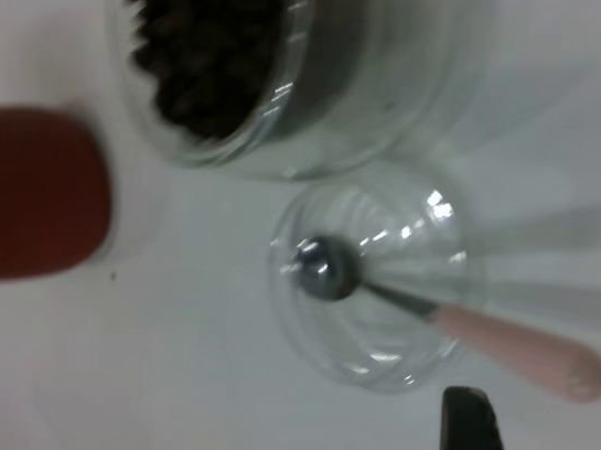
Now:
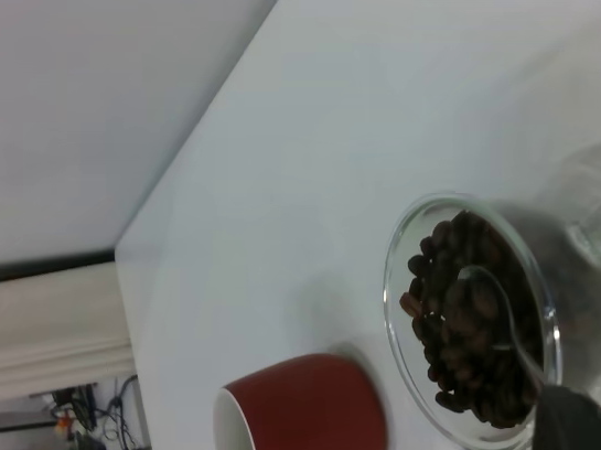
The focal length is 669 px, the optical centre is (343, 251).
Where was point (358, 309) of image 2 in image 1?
[93, 63]
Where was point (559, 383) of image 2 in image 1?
[291, 81]
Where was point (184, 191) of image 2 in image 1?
out of view
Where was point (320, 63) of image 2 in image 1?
out of view
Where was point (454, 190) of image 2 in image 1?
out of view
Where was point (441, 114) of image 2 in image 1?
out of view
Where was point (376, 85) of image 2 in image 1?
out of view
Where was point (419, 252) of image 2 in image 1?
out of view
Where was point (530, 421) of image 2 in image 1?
[255, 138]
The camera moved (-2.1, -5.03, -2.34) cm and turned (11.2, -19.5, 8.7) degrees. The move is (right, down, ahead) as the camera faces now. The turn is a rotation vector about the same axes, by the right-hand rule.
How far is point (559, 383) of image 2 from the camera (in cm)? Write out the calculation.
In image 1: (291, 81)
Lens distortion: small
Without the rotation = (291, 81) rotated by (-11.2, 19.5, -8.7) degrees = (505, 206)
Parallax in y = 206 - 383 = -177 px
Pixels from centre = 206 - 251 = -45 px
Depth = (focal length * move down - pixels from centre * move ahead) / parallax = (669 * (-5.03) - (-45) * (-2.34)) / (-177) = (-3365.07 - 105.3) / (-177) = -3470.37 / (-177) = 19.6 cm
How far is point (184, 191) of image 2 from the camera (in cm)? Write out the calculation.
In image 1: out of view, so can't triangulate
Depth ~ 67.7 cm
